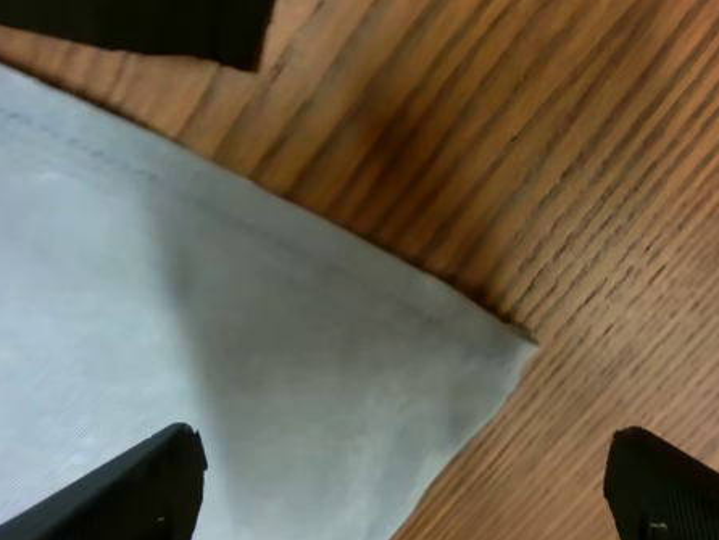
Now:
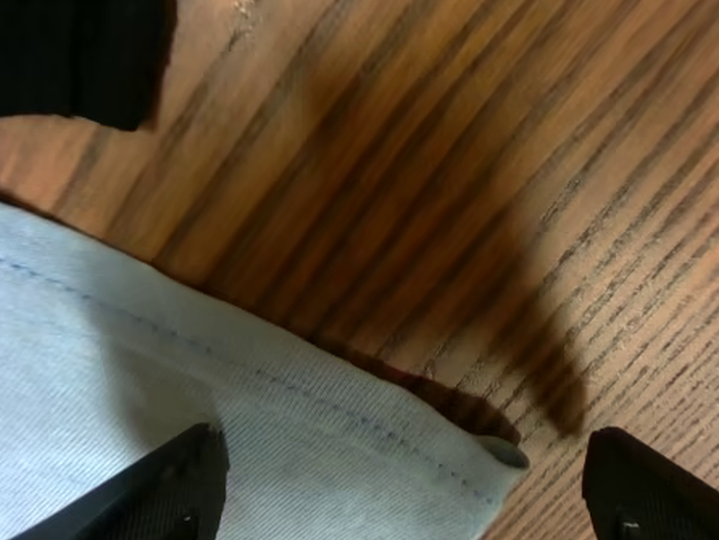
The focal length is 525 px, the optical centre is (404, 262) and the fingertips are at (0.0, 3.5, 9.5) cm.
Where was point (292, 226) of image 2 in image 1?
[357, 148]
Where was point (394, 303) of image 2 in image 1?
[434, 211]
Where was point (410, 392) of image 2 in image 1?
[446, 283]
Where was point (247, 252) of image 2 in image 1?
[321, 169]
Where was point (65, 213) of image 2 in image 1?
[186, 138]
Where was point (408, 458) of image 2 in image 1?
[442, 338]
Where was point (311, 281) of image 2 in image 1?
[370, 192]
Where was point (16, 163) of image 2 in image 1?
[155, 100]
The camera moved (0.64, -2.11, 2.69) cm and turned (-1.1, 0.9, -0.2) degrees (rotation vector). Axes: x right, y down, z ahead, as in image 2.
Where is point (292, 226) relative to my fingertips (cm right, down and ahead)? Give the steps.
Same point in image 1: (357, 148)
Lens distortion: small
Without the rotation = (357, 148) rotated by (1.1, -0.9, 0.2) degrees = (349, 137)
Parallax in y = 137 - 226 = -89 px
Pixels from centre = 137 - 262 = -125 px
Depth = (focal length * move down - pixels from centre * move ahead) / parallax = (525 * (-2.11) - (-125) * 2.69) / (-89) = (-1107.75 - (-336.25)) / (-89) = -771.5 / (-89) = 8.7 cm
Right of the camera = (x - centre x) * depth / focal length = (292 - 404) * 8.7 / 525 = -1.9 cm
Down from the camera = (y - centre y) * depth / focal length = (226 - 262) * 8.7 / 525 = -0.6 cm
Offset = (right, down, depth) - fingertips = (-1.9, -0.6, 8.7) - (0.0, 3.5, 9.5) = (-1.9, -4.1, -0.8) cm
Between the fingers? no
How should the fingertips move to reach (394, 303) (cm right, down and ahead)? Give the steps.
Same point in image 1: (434, 211)
Lens distortion: small
Without the rotation = (434, 211) rotated by (1.1, -0.9, 0.2) degrees = (426, 201)
Parallax in y = 201 - 303 = -102 px
Pixels from centre = 201 - 262 = -61 px
Depth = (focal length * move down - pixels from centre * move ahead) / parallax = (525 * (-2.11) - (-61) * 2.69) / (-102) = (-1107.75 - (-164.09)) / (-102) = -943.66 / (-102) = 9.3 cm
Right of the camera = (x - centre x) * depth / focal length = (394 - 404) * 9.3 / 525 = -0.2 cm
Down from the camera = (y - centre y) * depth / focal length = (303 - 262) * 9.3 / 525 = 0.7 cm
Offset = (right, down, depth) - fingertips = (-0.2, 0.7, 9.3) - (0.0, 3.5, 9.5) = (-0.2, -2.8, -0.2) cm
Between the fingers? no
